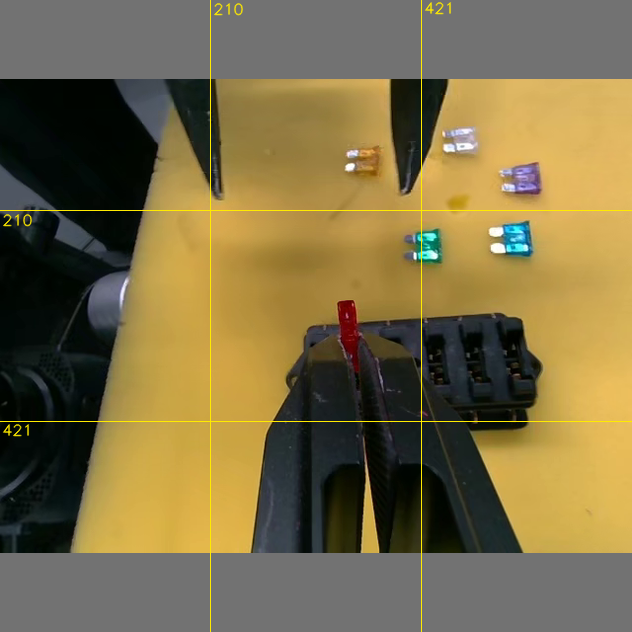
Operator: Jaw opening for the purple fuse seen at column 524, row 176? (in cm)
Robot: 1.9 centimeters
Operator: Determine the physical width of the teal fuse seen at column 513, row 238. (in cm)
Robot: 1.8 centimeters
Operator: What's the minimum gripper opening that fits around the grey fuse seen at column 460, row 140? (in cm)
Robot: 1.9 centimeters
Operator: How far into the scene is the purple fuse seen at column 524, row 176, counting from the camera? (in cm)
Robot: 20.3 centimeters
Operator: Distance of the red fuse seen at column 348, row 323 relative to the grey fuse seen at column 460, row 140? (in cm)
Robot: 17.5 centimeters
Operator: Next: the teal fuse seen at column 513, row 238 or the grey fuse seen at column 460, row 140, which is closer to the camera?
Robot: the teal fuse
